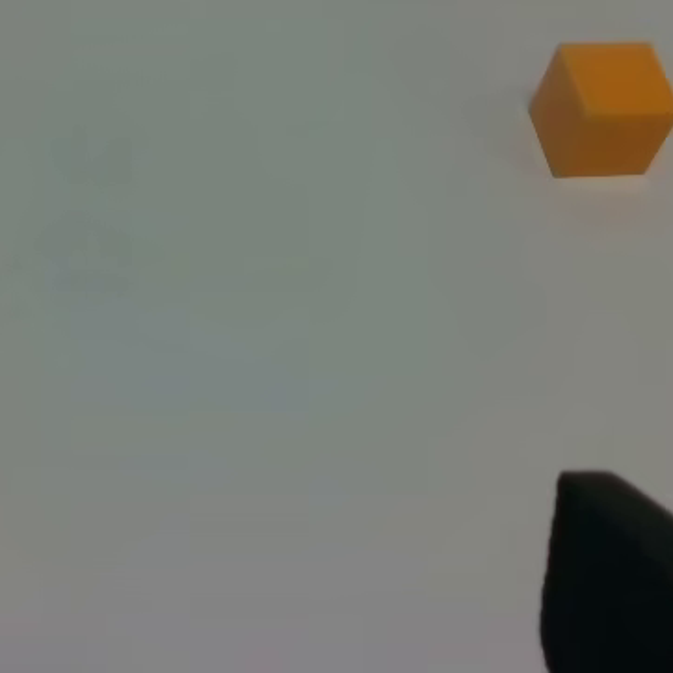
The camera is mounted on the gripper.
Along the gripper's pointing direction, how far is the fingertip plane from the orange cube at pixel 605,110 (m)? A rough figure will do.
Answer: 0.33
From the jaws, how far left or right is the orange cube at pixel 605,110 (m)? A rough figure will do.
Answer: right: 0.16
